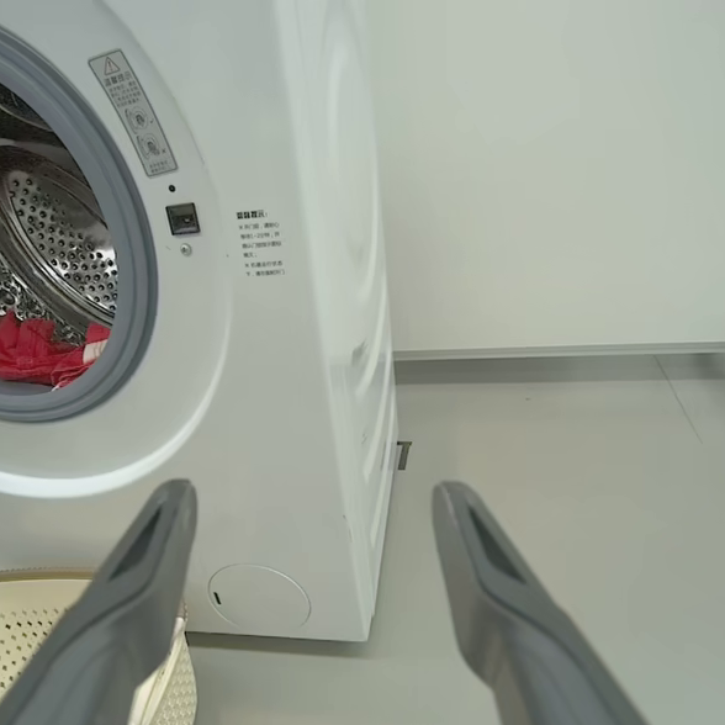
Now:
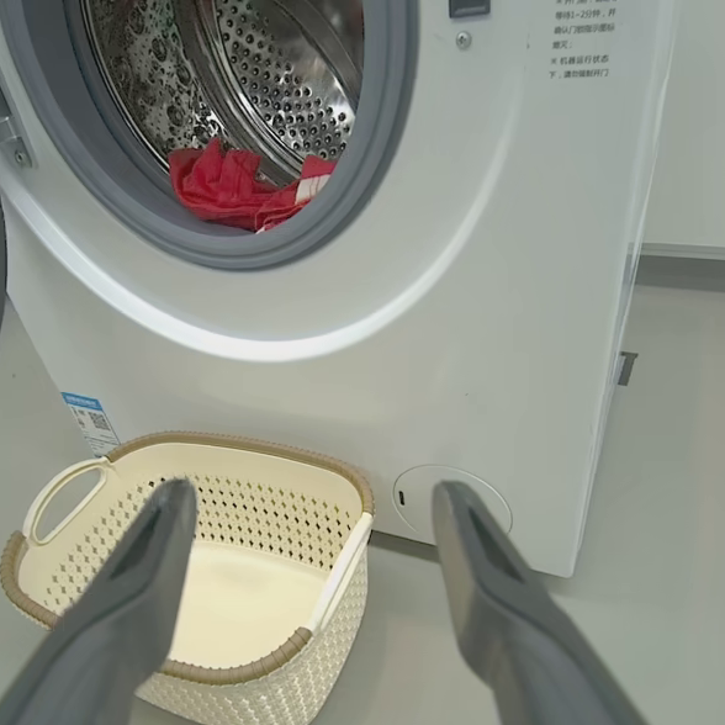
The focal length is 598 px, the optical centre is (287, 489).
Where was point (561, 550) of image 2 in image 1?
[353, 620]
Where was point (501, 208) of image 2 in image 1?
[238, 364]
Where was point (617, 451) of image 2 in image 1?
[401, 527]
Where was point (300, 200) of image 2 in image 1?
[86, 360]
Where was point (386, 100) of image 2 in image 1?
[138, 290]
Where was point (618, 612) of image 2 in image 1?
[412, 664]
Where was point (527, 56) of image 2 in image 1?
[229, 261]
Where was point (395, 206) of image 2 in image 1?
[161, 365]
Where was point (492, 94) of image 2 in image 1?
[213, 285]
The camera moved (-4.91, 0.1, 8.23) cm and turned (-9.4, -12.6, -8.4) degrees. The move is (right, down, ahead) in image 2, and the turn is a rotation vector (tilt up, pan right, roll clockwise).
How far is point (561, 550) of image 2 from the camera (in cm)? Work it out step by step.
In image 1: (353, 620)
Lens distortion: small
Corrected for the turn = (353, 620) rotated by (9.4, 12.6, 8.4) degrees = (475, 542)
Disparity in x = 475 - 561 = -86 px
Pixels from centre = 475 - 287 = 188 px
Depth = (focal length * move right - pixels from centre * move ahead) / disparity = (598 * (-4.91) - 188 * 8.23) / (-86) = (-2936.18 - 1547.24) / (-86) = -4483.42 / (-86) = 52.1 cm
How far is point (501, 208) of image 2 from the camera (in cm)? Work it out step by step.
In image 1: (238, 364)
Lens distortion: small
Corrected for the turn = (238, 364) rotated by (9.4, 12.6, 8.4) degrees = (398, 259)
Disparity in x = 398 - 501 = -103 px
Pixels from centre = 398 - 287 = 111 px
Depth = (focal length * move right - pixels from centre * move ahead) / disparity = (598 * (-4.91) - 111 * 8.23) / (-103) = (-2936.18 - 913.53) / (-103) = -3849.71 / (-103) = 37.4 cm
